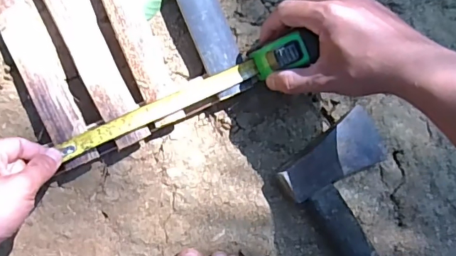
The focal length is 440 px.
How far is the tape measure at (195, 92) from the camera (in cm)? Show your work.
Edge pixels: (57, 147), (319, 42)
Real span ≈ 27.2 cm
Span in pixels = √((319 − 57)² + (147 − 42)²) = 282 px
Distance from the camera = focal length × real span / span in pixels = 440 × 27.2 / 282 = 42.4 cm
